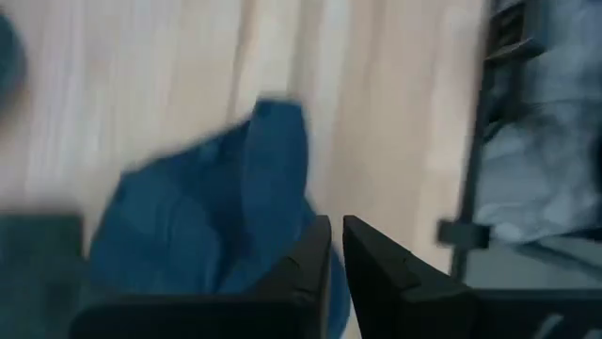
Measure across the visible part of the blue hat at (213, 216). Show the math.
Real size ≈ 18.3 cm
Endpoints: (97, 280), (306, 167)
Size in pixels = sqrt((306 - 97)^2 + (280 - 167)^2) = 238 px
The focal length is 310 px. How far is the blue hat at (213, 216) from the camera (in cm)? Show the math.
Depth = focal length * real size / size in pixels = 310 * 18.3 / 238 = 23.8 cm
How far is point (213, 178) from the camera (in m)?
0.24
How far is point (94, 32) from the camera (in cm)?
22.6
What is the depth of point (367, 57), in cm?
26.7
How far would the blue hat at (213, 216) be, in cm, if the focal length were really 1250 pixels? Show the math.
Depth = focal length * real size / size in pixels = 1250 * 18.3 / 238 = 96.1 cm
